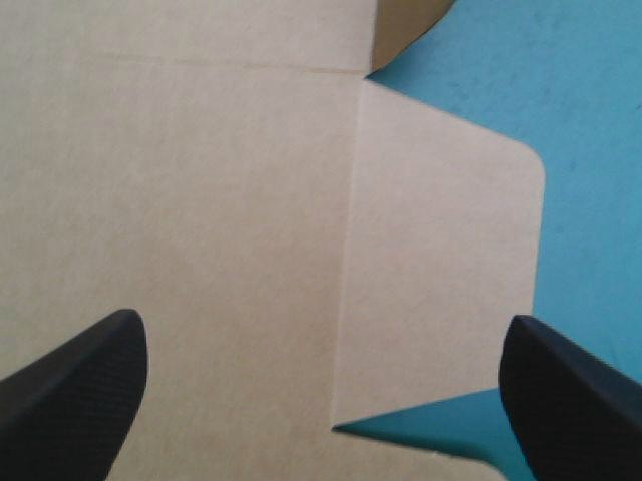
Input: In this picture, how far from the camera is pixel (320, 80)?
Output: The distance from the camera to pixel (320, 80) is 26.6 cm.
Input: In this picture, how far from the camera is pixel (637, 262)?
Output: The distance from the camera to pixel (637, 262) is 25.5 cm.
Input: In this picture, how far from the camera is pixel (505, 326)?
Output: The distance from the camera to pixel (505, 326) is 26.1 cm.
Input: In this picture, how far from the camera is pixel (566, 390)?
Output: The distance from the camera to pixel (566, 390) is 9.4 cm.
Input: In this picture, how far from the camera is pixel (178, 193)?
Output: The distance from the camera to pixel (178, 193) is 27.4 cm.
